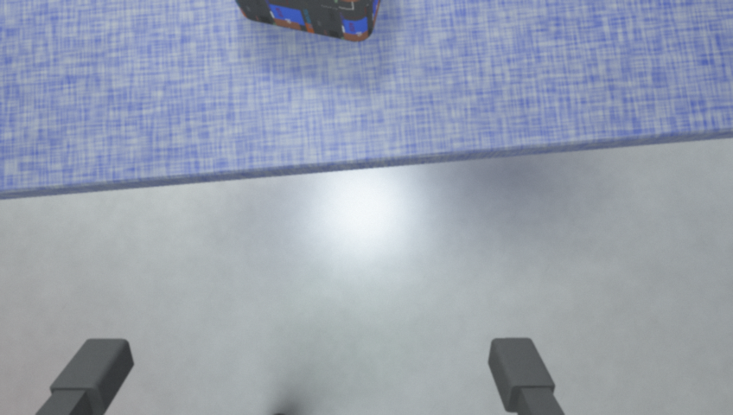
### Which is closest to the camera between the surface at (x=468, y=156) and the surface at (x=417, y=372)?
Pretty sure it's the surface at (x=468, y=156).

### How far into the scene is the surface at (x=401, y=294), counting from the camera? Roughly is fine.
About 112 centimeters.

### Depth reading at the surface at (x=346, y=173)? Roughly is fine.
116 centimeters, roughly.

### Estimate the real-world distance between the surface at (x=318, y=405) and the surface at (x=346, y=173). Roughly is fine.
Just about 57 centimeters.

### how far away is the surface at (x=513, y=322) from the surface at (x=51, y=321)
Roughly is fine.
Roughly 115 centimeters.

